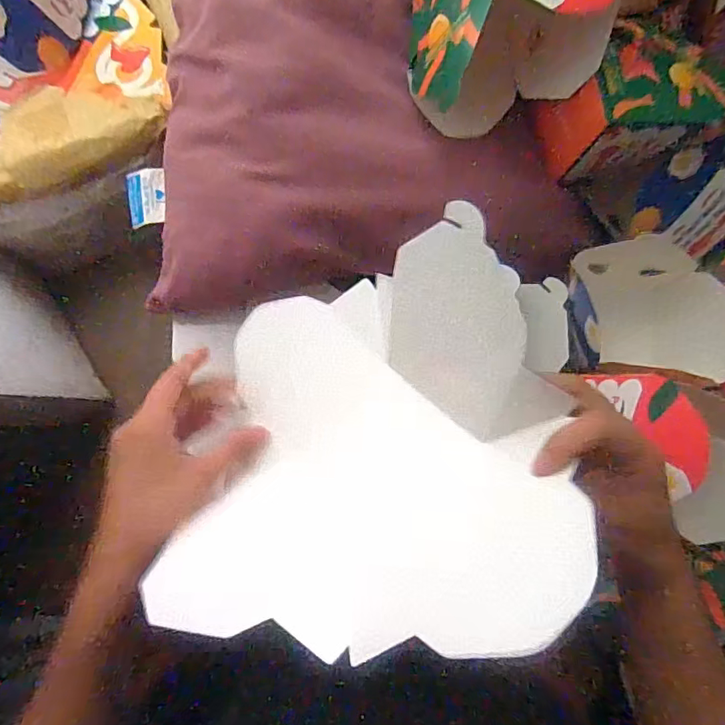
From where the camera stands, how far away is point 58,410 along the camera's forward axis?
1.525 ft

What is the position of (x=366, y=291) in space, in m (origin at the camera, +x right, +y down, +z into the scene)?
(0.004, -0.050, 0.352)

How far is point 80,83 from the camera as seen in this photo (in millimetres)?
482

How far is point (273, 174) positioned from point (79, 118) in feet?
0.661

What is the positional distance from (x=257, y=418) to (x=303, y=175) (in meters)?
0.192

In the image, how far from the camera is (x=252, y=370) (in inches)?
14.83

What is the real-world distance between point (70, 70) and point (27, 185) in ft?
0.417

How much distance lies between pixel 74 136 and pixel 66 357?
216 mm

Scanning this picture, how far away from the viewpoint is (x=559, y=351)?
0.424 meters

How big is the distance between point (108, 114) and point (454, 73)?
302 mm

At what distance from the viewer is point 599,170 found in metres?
0.395

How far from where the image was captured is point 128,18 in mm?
490

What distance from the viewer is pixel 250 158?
0.378 meters

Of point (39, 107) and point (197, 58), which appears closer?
point (197, 58)

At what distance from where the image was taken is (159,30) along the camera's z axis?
49.2 cm

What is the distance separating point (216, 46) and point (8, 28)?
0.210m

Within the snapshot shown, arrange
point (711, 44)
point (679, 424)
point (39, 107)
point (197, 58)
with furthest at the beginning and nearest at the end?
point (39, 107), point (711, 44), point (197, 58), point (679, 424)

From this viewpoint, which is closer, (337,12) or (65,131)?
(337,12)

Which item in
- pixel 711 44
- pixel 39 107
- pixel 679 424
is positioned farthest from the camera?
pixel 39 107

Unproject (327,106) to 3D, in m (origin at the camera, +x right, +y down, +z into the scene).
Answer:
(-0.027, -0.199, 0.389)

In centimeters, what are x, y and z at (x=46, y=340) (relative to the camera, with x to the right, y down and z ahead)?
(-31.4, -2.2, 50.6)

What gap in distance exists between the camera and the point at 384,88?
1.308ft

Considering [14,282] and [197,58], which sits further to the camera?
[14,282]
